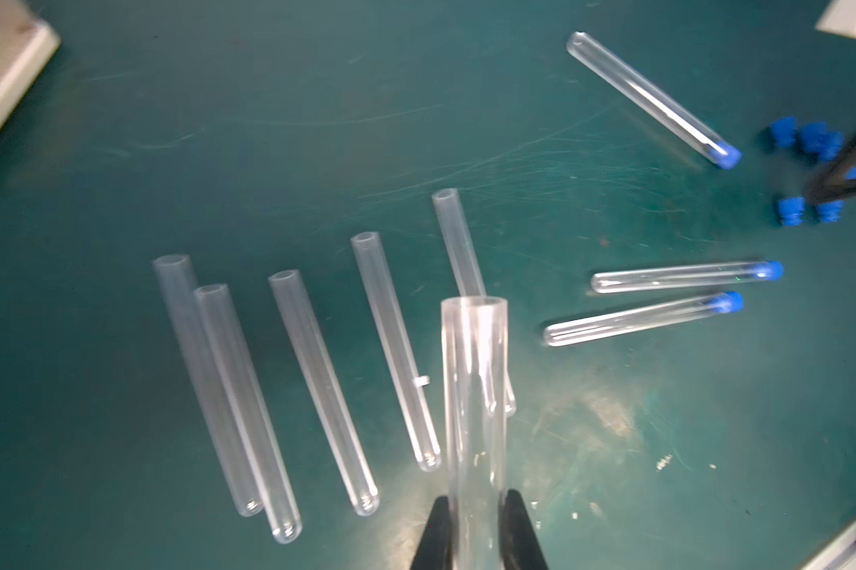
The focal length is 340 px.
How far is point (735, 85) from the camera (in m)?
0.291
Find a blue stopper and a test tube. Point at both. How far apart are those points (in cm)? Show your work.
Blue stopper: at (725, 303), depth: about 27.0 cm
Test tube: at (600, 60), depth: about 26.7 cm
Gap across the image: about 20.5 cm
Depth gap = 27.0 - 26.7 = 0.3 cm
Distance = sqrt(gap across the image^2 + depth gap^2) = sqrt(20.5^2 + 0.3^2) = 20.5 cm
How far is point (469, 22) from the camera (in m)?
0.251
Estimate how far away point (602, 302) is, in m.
0.253
